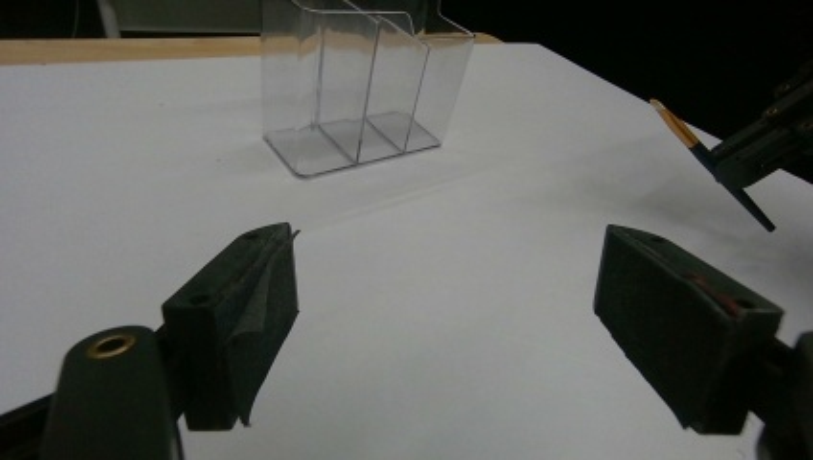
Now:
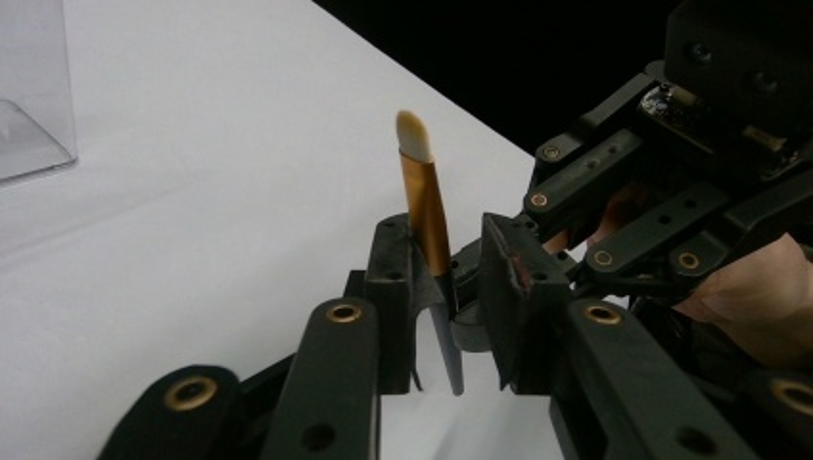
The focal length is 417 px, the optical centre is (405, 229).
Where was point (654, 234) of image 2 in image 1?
out of view
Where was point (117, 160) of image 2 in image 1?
[459, 146]
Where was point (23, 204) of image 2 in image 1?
[424, 164]
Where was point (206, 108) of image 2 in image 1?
[497, 119]
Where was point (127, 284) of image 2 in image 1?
[486, 212]
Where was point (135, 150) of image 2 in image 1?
[466, 141]
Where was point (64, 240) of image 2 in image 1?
[447, 184]
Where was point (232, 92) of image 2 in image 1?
[510, 110]
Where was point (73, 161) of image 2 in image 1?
[439, 145]
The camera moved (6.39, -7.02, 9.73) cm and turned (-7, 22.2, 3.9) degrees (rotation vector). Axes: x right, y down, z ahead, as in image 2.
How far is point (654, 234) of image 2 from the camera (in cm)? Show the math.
Same point in image 1: out of view, so can't triangulate
Depth by eye ≈ 11.9 cm
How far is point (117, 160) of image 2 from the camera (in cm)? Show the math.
Same point in image 1: (459, 146)
Lens distortion: small
Corrected for the turn = (459, 146) rotated by (7, -22.2, -3.9) degrees = (285, 90)
Shift in x = 285 - 117 = 168 px
Pixels from centre = 285 - 405 = -120 px
Depth = (focal length × move right - pixels from centre × move ahead) / shift = (417 × 6.39 - (-120) × 9.73) / 168 = (2664.63 - (-1167.6)) / 168 = 3832.23 / 168 = 22.8 cm
